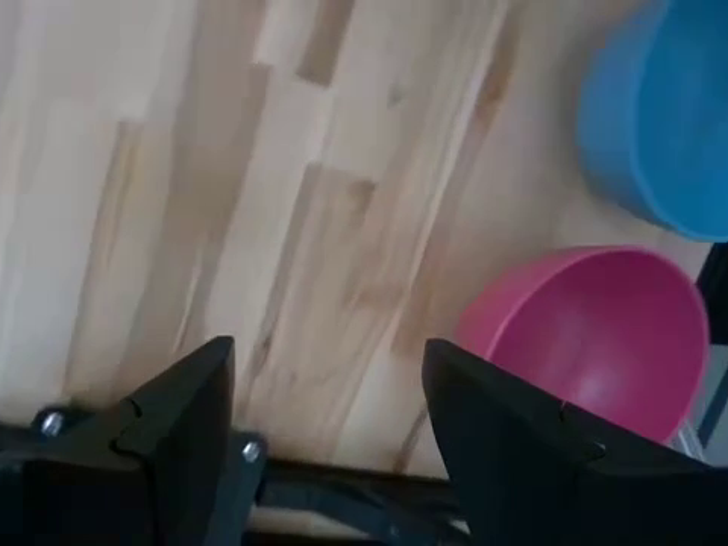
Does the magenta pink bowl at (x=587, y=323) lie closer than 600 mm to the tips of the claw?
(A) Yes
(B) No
A
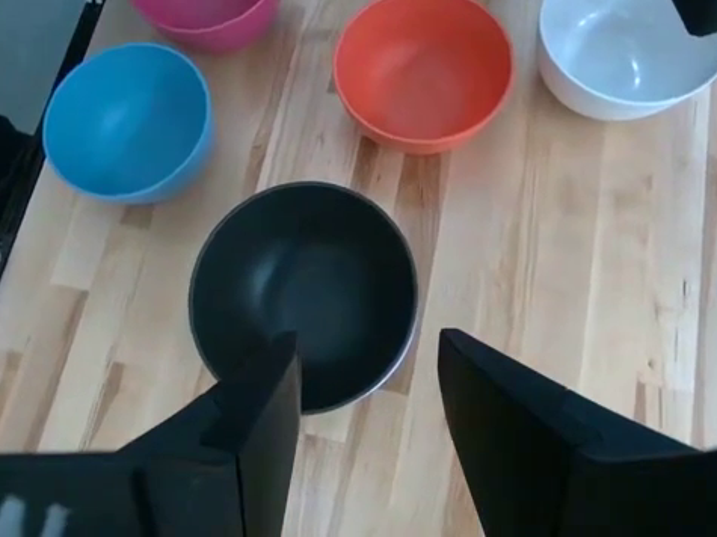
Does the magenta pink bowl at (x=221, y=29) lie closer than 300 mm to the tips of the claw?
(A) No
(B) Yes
A
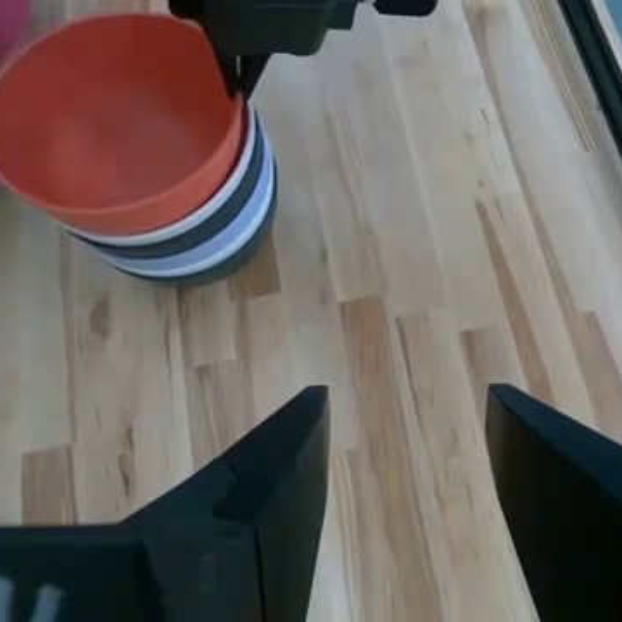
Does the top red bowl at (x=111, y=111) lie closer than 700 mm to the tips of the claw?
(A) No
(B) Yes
B
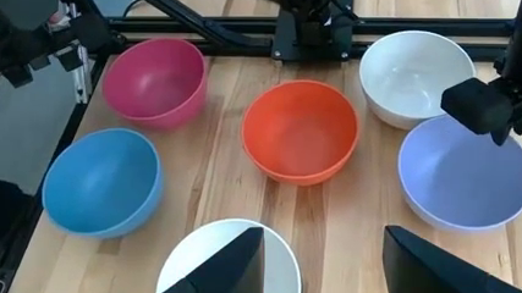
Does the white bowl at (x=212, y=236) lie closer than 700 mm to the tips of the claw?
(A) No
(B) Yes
B
